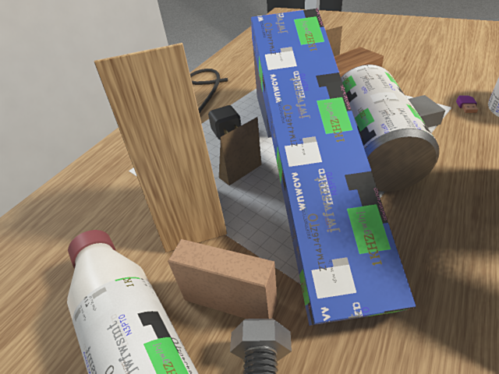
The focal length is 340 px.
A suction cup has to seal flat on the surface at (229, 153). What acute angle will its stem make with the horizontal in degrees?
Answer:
0°.
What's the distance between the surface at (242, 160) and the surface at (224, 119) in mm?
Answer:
68 mm.
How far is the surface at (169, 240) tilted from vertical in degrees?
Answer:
11°.
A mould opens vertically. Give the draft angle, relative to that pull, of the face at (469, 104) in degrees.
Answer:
84°.
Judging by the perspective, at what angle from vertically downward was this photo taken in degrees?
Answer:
47°.
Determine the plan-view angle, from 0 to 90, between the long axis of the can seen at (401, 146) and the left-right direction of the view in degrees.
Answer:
89°.
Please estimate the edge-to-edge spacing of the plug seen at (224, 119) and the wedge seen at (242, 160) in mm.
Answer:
29 mm.
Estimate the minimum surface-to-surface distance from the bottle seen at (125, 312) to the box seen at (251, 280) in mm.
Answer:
15 mm.
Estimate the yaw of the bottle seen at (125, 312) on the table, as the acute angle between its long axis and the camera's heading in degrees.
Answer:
30°.
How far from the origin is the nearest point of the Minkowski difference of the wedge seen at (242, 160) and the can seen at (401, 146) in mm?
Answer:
78 mm.
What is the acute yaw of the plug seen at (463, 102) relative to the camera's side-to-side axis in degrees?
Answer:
82°.
